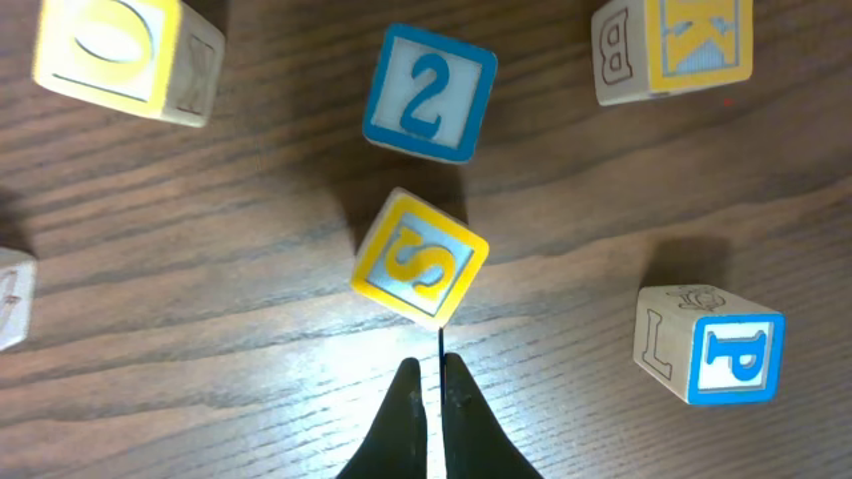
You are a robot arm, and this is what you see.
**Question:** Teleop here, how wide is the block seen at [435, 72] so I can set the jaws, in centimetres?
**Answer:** Around 3.0cm across.

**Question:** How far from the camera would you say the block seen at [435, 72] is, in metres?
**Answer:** It's 0.111m away.

